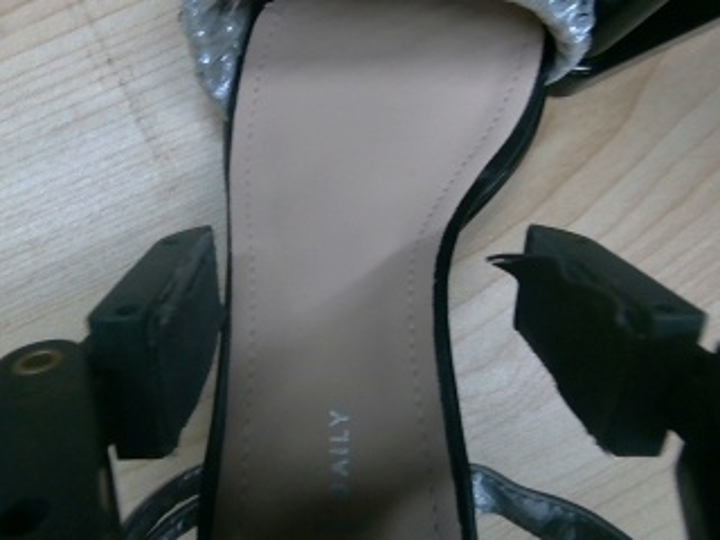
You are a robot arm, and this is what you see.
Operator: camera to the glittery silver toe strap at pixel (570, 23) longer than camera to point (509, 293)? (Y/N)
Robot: N.
